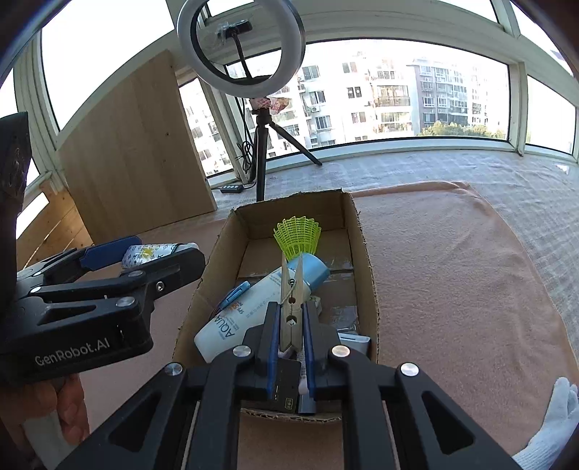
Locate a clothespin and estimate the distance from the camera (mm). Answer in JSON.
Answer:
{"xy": [290, 289], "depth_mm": 127}

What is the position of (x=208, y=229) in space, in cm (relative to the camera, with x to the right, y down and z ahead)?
(-16.4, -4.3, 42.2)

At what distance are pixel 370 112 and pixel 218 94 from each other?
1.217ft

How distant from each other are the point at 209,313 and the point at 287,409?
129mm

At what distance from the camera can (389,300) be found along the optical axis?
8.71 inches

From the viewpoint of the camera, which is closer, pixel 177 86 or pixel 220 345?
pixel 220 345

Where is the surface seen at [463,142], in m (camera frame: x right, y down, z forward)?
(0.495, -0.310, 0.442)

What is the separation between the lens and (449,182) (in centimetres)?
33.4

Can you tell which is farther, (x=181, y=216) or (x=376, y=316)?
(x=181, y=216)

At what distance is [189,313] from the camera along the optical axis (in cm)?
19.5

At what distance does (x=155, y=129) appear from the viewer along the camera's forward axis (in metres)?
0.374

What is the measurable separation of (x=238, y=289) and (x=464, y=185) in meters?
0.429

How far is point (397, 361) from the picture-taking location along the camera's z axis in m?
0.173

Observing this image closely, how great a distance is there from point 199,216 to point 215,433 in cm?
50.3

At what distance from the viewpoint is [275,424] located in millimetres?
158

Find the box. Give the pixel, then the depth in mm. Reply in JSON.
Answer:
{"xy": [369, 275], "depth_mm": 183}

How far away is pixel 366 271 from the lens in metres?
0.195

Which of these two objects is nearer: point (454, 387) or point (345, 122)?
point (454, 387)

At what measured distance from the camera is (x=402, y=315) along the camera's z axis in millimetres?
205
